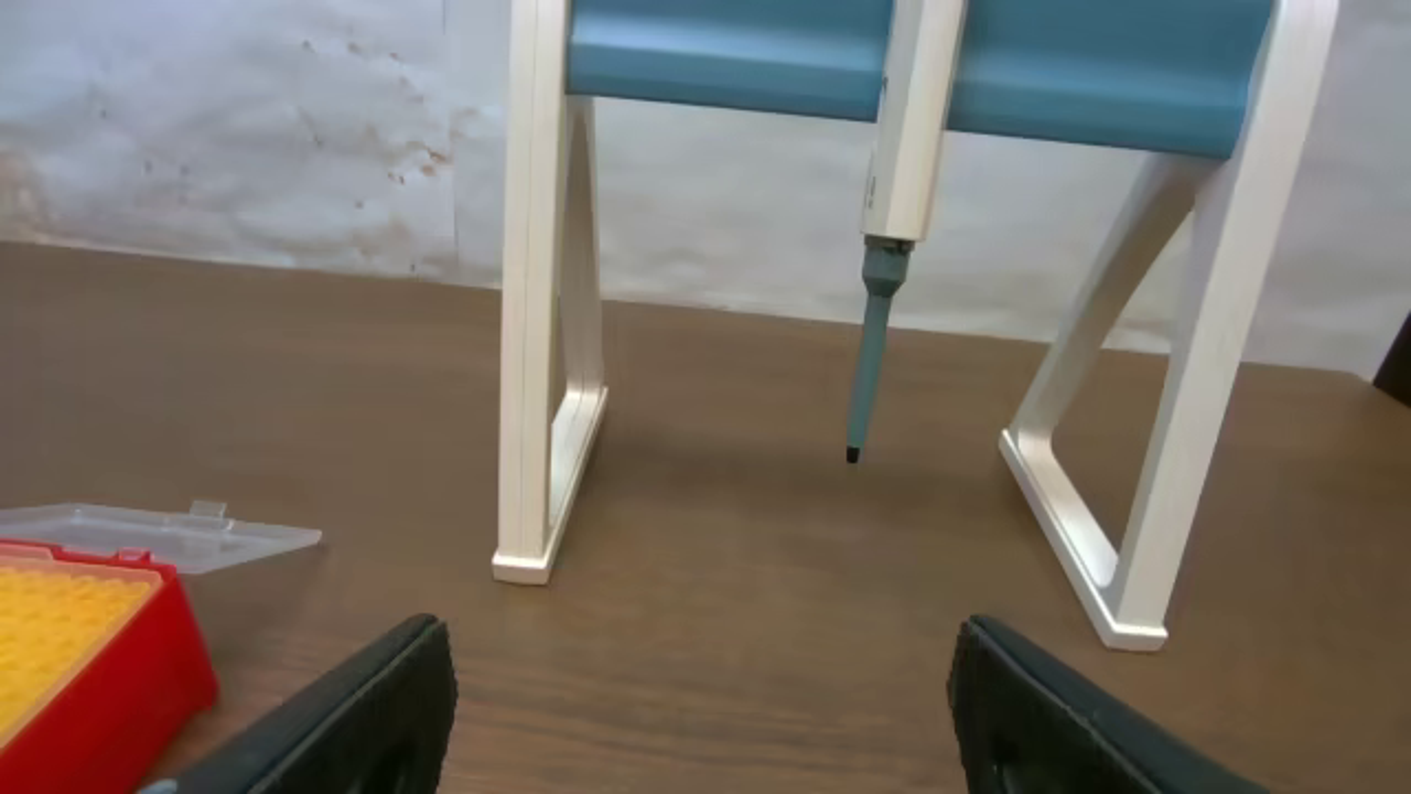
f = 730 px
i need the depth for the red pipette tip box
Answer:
0.212 meters.
